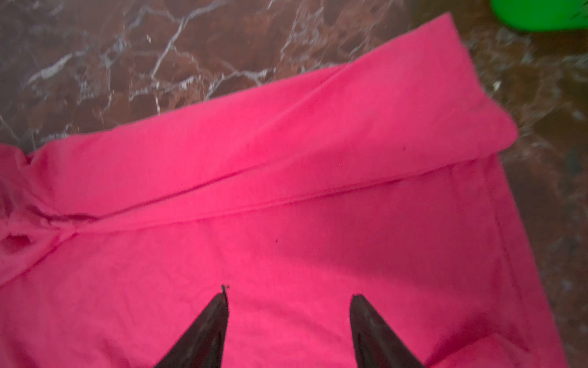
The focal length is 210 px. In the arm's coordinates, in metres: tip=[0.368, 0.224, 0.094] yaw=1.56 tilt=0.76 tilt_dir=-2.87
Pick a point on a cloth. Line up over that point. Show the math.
Cloth: pixel (321, 187)
Where the gripper would land: (309, 277)
Offset right in the picture ≈ 0.013 m
Offset up in the picture ≈ 0.068 m
Picture right, in the arm's axes = (cos(yaw), sin(yaw)) = (cos(1.56), sin(1.56)) = (0.011, 1.000)
Picture up, in the arm's axes = (-sin(yaw), cos(yaw)) = (-1.000, 0.011)
Move = offset right · picture right + offset up · picture up = 0.013 · (0.011, 1.000) + 0.068 · (-1.000, 0.011) = (-0.068, 0.014) m
Target = tip + move = (0.368, 0.224) + (-0.068, 0.014) = (0.300, 0.238) m
Distance to move = √((-0.068)² + 0.014²) = 0.069 m
Already lined up (within 0.02 m)? 0.069 ≥ 0.02, so no
